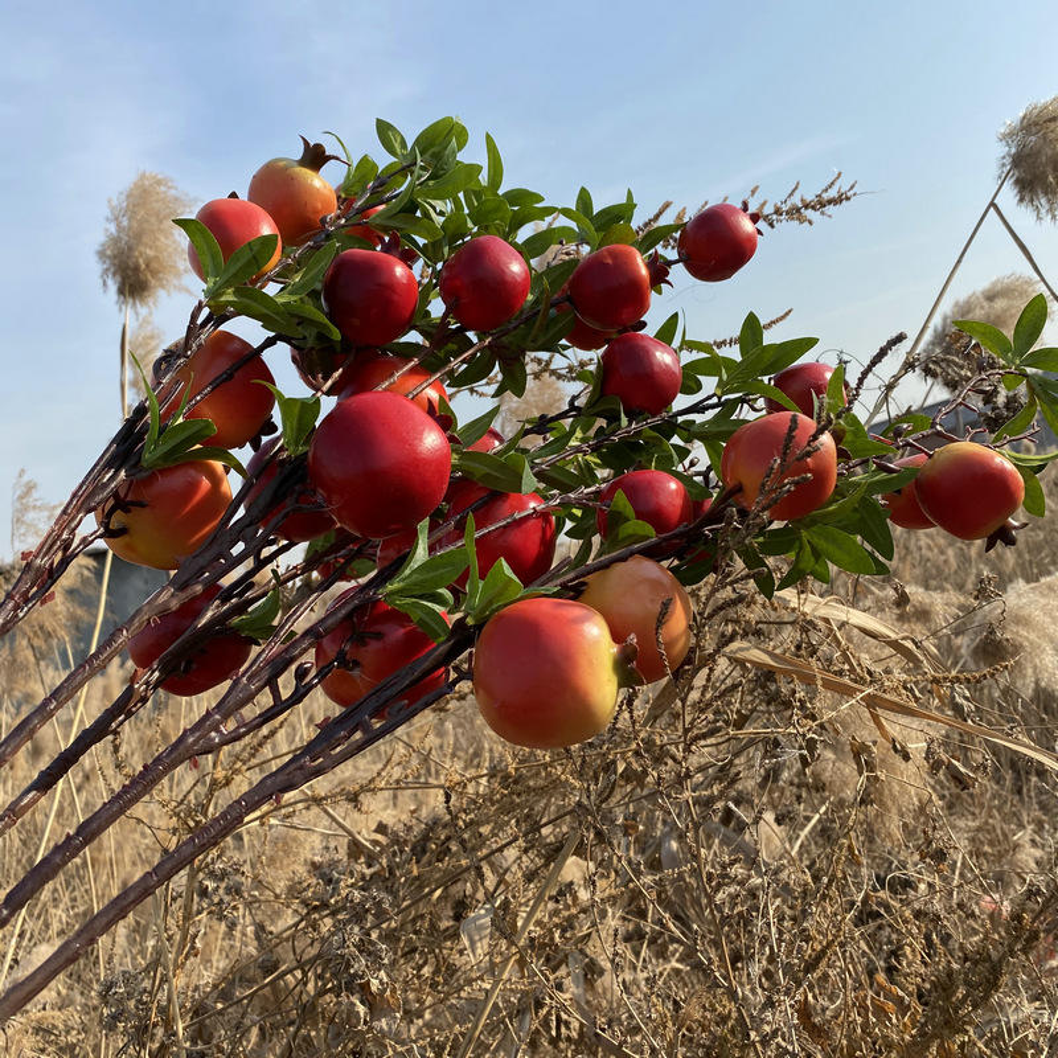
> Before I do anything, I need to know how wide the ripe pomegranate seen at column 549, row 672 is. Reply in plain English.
To grasp the ripe pomegranate seen at column 549, row 672, the gripper must open about 4.9cm.
